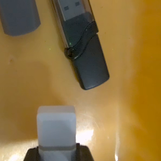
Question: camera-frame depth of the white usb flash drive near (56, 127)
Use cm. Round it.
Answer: Depth: 8 centimetres.

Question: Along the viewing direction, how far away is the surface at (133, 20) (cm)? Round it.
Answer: Depth: 11 centimetres.

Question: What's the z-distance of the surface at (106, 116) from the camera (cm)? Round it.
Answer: Roughly 12 centimetres.

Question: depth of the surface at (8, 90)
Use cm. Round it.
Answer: Roughly 10 centimetres from the viewpoint.

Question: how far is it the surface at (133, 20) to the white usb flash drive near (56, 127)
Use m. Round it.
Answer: Roughly 0.07 metres in a straight line.

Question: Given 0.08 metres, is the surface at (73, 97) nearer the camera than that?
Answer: no

